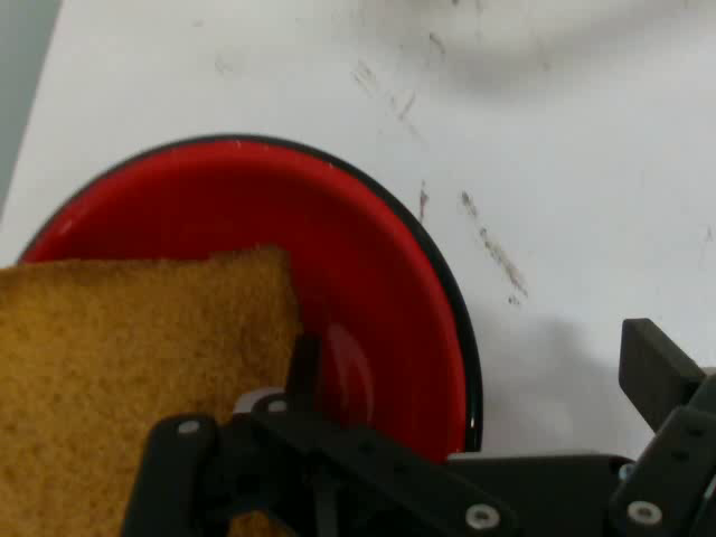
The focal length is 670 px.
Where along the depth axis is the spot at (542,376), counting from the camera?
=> 21.9 cm.
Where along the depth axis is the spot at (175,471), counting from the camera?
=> 11.3 cm.
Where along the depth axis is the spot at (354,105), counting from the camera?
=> 25.5 cm.
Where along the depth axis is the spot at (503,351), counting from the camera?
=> 22.4 cm.
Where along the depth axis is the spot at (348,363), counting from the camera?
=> 23.4 cm.
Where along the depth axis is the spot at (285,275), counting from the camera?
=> 23.5 cm.
